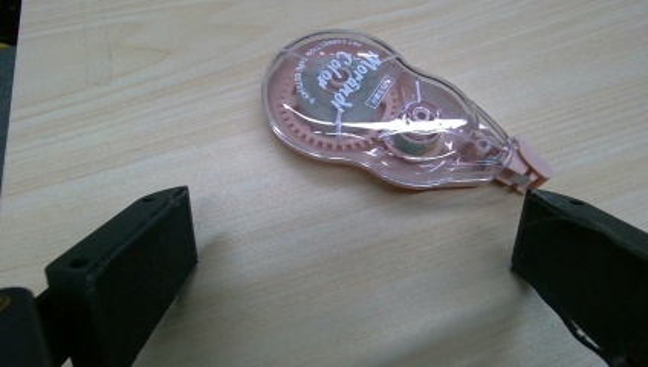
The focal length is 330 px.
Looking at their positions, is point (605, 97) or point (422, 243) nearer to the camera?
point (422, 243)

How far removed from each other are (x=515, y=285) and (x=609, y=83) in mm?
94

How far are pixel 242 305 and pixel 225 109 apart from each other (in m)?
0.07

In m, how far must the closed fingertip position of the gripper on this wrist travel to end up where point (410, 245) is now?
0.02

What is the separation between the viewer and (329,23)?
144mm

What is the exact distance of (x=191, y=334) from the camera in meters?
0.09

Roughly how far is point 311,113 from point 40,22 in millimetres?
135

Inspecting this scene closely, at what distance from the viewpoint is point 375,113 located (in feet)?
0.34

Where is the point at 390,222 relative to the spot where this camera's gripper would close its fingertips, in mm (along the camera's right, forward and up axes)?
(11, -8, -5)

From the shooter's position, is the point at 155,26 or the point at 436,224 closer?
the point at 436,224

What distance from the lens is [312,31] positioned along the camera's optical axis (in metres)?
0.14

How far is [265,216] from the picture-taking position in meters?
0.11

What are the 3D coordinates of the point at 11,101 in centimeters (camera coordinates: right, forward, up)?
(-11.9, 12.6, 3.1)

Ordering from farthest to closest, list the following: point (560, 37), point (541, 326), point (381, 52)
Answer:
point (560, 37) → point (381, 52) → point (541, 326)

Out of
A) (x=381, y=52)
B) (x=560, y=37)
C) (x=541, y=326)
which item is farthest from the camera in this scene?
(x=560, y=37)

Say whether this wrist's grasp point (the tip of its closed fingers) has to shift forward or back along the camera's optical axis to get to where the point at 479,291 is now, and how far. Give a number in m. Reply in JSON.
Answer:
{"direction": "back", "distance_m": 0.017}

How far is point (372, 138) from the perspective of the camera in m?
0.10

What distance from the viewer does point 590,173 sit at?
112 millimetres

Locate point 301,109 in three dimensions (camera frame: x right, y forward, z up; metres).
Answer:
(-0.007, 0.109, 0.024)

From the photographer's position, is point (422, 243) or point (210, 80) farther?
point (210, 80)

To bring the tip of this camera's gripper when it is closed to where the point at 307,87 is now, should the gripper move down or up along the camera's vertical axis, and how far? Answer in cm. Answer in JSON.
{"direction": "up", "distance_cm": 3.9}

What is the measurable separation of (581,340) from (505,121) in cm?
7.3

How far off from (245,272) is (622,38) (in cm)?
17.8

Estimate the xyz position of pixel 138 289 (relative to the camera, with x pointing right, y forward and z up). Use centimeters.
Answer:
(-3.7, 6.5, -2.1)

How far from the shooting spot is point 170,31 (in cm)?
14.2

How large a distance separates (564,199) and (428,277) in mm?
41

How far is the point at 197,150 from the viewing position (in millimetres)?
117
